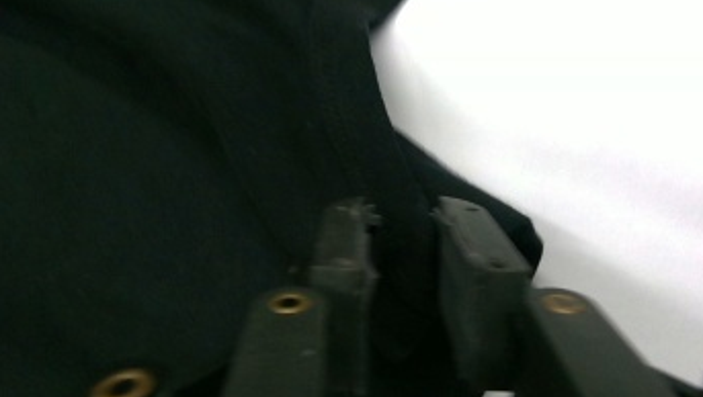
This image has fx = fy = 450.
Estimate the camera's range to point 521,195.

14.0 cm

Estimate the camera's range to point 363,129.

14.7 cm

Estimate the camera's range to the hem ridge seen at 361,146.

14.4 cm

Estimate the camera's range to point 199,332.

14.9 cm

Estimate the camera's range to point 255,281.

15.2 cm

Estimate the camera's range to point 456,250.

8.7 cm

